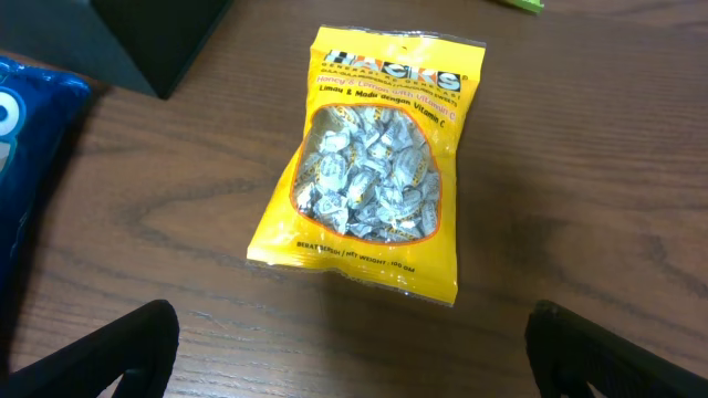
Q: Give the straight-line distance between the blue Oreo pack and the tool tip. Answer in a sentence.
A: The gap between the jaw tips and the blue Oreo pack is about 228 mm.
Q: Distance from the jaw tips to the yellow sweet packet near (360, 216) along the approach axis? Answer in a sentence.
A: Looking down the gripper's axis, the fingertips are behind the yellow sweet packet by 94 mm.
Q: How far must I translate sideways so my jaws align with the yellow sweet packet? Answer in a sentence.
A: The left/right gap between the gripper fingers and the yellow sweet packet measures 4 mm to the right.
